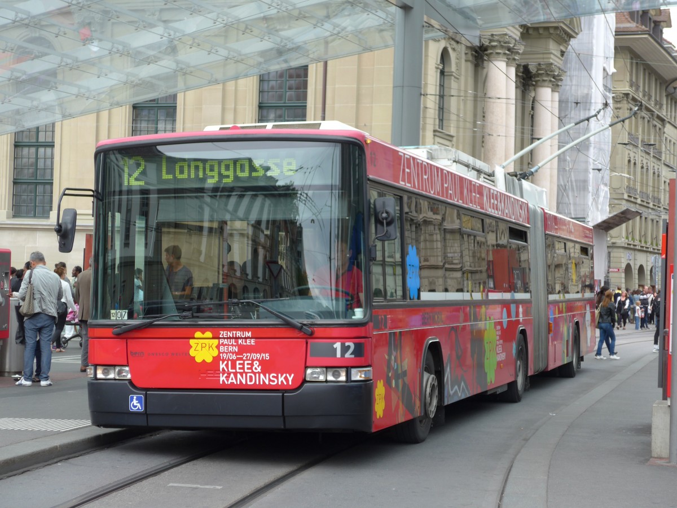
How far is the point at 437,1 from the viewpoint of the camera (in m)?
17.1

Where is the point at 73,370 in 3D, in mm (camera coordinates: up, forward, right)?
(-1860, 17344, -4238)

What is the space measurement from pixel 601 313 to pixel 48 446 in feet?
61.2

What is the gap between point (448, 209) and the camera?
11.2 metres

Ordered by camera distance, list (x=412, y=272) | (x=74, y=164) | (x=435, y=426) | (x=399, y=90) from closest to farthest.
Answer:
(x=412, y=272)
(x=435, y=426)
(x=399, y=90)
(x=74, y=164)

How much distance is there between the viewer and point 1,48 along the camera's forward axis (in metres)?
17.0

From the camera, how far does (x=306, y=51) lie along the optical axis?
65.6 ft

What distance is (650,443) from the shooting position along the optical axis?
10.2 metres

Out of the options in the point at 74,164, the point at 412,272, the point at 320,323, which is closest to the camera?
the point at 320,323

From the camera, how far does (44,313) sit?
45.7 ft

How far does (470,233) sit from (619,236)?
208 feet

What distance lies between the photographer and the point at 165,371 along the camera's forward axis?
8.79 metres

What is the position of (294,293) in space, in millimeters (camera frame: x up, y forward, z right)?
(-307, 8492, -346)

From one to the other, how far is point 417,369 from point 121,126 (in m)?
32.2

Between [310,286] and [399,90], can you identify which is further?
[399,90]

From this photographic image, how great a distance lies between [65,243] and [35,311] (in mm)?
5140

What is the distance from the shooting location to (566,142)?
5534 cm

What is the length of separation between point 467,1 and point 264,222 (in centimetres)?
970

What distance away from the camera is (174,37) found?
17969mm

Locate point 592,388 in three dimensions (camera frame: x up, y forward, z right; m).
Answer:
(-2.19, 17.77, 4.15)

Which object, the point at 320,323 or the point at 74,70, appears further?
the point at 74,70

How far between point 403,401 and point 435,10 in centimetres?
925

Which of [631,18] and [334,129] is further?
[631,18]
